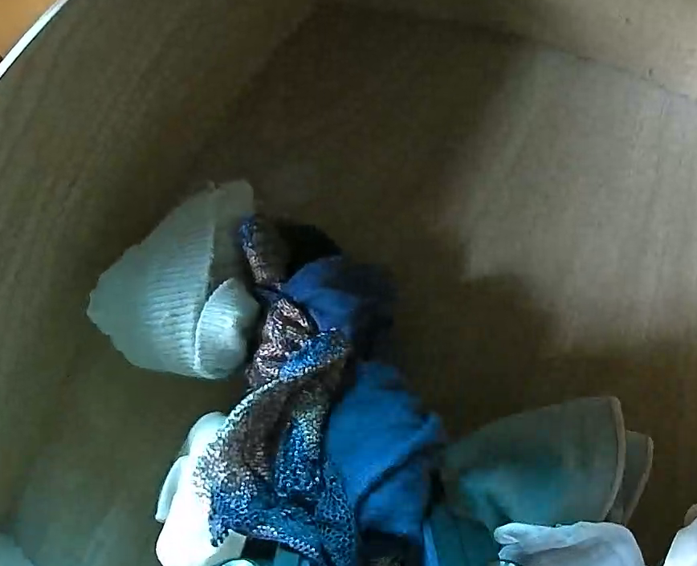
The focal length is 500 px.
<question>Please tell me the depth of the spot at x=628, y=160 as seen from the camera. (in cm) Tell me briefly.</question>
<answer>21.8 cm.</answer>
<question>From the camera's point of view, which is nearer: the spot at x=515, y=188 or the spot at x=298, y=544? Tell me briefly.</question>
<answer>Pretty sure it's the spot at x=298, y=544.</answer>
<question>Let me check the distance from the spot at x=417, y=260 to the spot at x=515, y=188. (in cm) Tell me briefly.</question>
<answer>Close to 6.1 cm.</answer>
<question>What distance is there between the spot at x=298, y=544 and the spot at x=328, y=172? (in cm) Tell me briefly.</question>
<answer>The distance is about 18.8 cm.</answer>
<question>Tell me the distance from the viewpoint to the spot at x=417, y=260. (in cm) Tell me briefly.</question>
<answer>It's 21.0 cm away.</answer>
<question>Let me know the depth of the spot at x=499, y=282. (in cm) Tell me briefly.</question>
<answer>20.0 cm, roughly.</answer>
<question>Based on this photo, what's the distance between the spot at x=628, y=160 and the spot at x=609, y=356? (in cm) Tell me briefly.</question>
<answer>About 10.8 cm apart.</answer>
